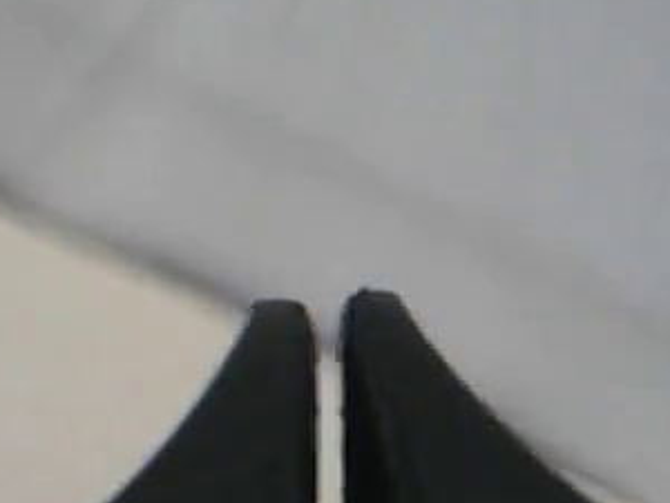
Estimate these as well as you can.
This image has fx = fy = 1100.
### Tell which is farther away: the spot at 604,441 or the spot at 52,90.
The spot at 604,441.

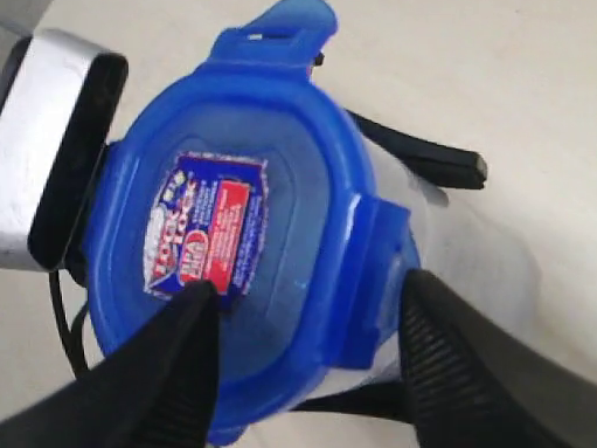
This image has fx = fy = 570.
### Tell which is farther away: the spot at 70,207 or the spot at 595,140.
The spot at 595,140.

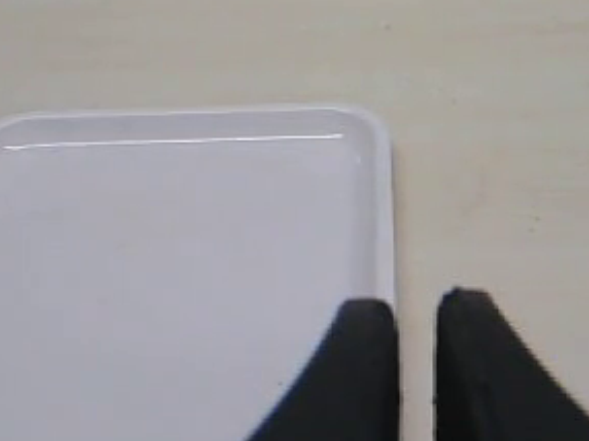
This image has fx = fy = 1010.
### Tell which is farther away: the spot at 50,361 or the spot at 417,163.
The spot at 417,163.

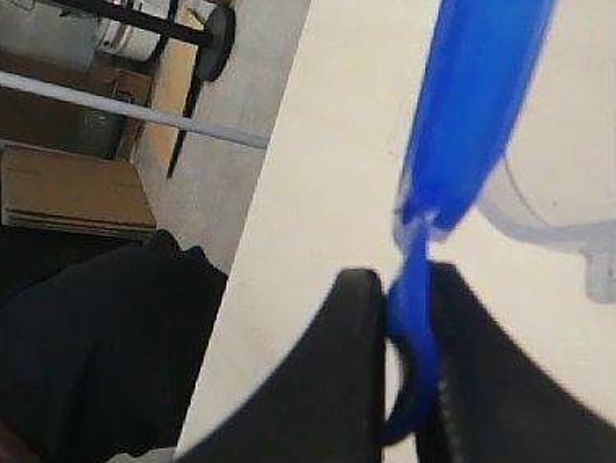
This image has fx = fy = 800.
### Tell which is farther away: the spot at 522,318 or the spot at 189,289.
The spot at 189,289.

